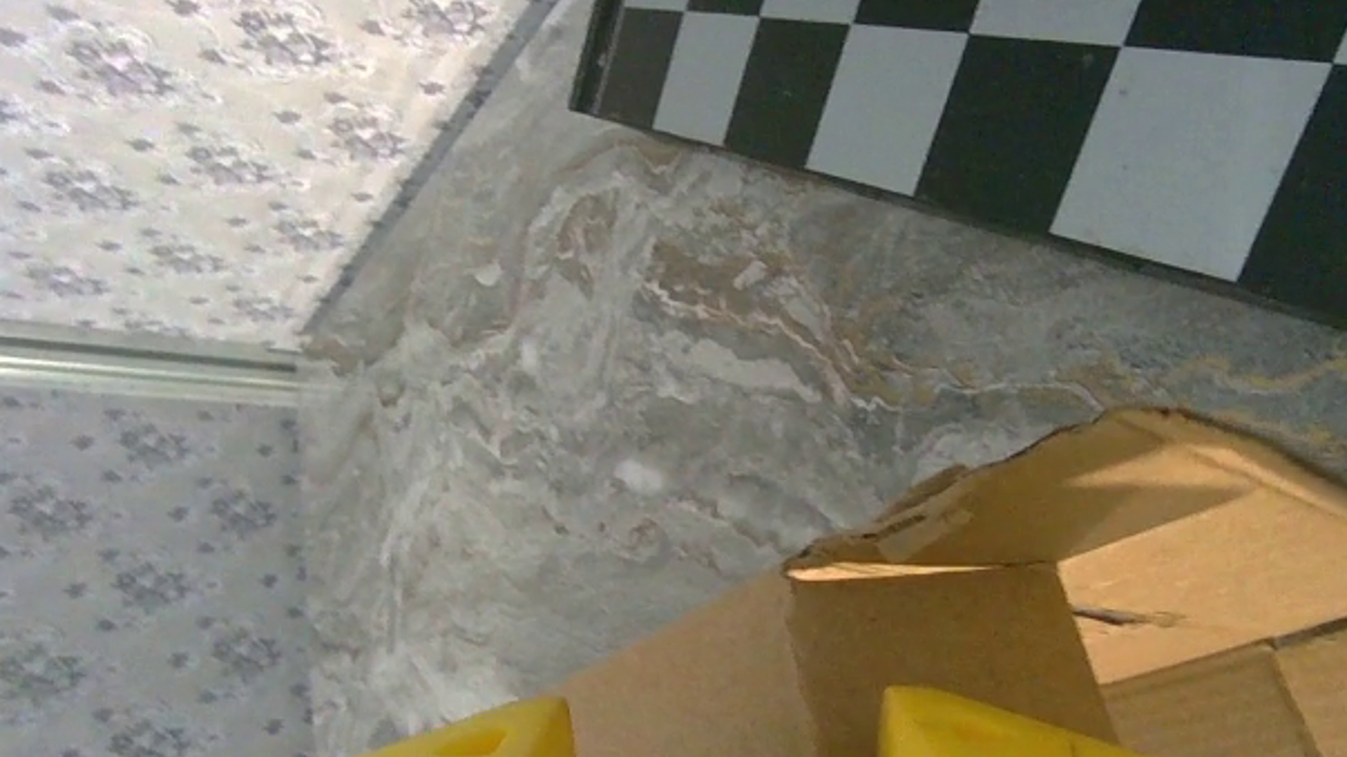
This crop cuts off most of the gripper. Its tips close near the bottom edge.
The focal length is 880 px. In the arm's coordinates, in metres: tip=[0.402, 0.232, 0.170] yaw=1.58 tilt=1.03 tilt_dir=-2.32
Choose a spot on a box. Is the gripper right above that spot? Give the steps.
Box: at (1064, 550)
Where the gripper would land: (782, 728)
Gap right in the picture ≈ 0.014 m
Gap up in the picture ≈ 0.020 m
Picture right, in the arm's axes = (cos(yaw), sin(yaw)) = (cos(1.58), sin(1.58)) = (-0.009, 1.000)
Picture up, in the arm's axes = (-sin(yaw), cos(yaw)) = (-1.000, -0.009)
Move = gap right × picture right + gap up × picture up = 0.014 × (-0.009, 1.000) + 0.020 × (-1.000, -0.009) = (-0.020, 0.014) m
New position = tip + move = (0.402, 0.232) + (-0.020, 0.014) = (0.382, 0.246) m
Length of the move = √((-0.020)² + 0.014²) = 0.024 m
Lined up (within 0.02 m)? 0.024 ≥ 0.02, so no
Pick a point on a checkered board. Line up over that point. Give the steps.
Checkered board: at (1149, 65)
Where the gripper would land: (782, 728)
Gap right in the picture ≈ 0.008 m
Gap up in the picture ≈ 0.116 m
Picture right, in the arm's axes = (cos(yaw), sin(yaw)) = (cos(1.58), sin(1.58)) = (-0.009, 1.000)
Picture up, in the arm's axes = (-sin(yaw), cos(yaw)) = (-1.000, -0.009)
Move = gap right × picture right + gap up × picture up = 0.008 × (-0.009, 1.000) + 0.116 × (-1.000, -0.009) = (-0.116, 0.007) m
New position = tip + move = (0.402, 0.232) + (-0.116, 0.007) = (0.286, 0.239) m
Length of the move = √((-0.116)² + 0.007²) = 0.116 m
Lined up before moving (within 0.02 m)? 0.116 ≥ 0.02, so no
